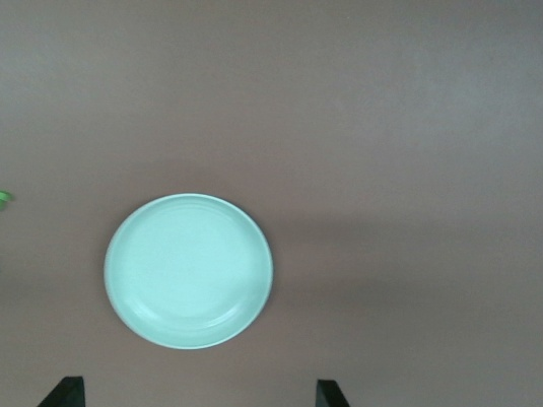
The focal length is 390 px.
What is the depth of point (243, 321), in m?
0.50
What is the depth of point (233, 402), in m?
0.55
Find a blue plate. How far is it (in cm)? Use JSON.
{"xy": [190, 259], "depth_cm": 48.7}
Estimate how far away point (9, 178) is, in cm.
45.0
